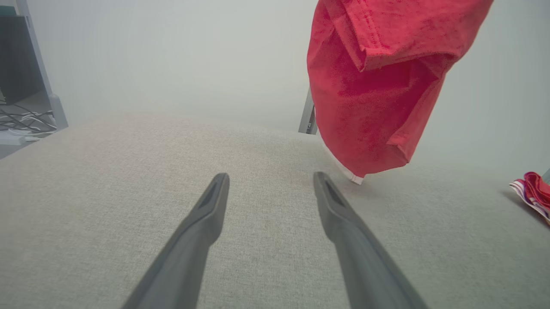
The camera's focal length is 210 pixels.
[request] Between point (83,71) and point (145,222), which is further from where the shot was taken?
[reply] point (83,71)
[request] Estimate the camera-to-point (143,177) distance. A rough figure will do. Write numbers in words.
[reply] twenty-six centimetres
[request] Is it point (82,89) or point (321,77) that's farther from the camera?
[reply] point (82,89)
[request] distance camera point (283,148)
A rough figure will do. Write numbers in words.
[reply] thirty-eight centimetres
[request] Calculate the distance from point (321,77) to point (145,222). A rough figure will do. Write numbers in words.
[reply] twenty-four centimetres
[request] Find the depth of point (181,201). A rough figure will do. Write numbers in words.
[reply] twenty-three centimetres
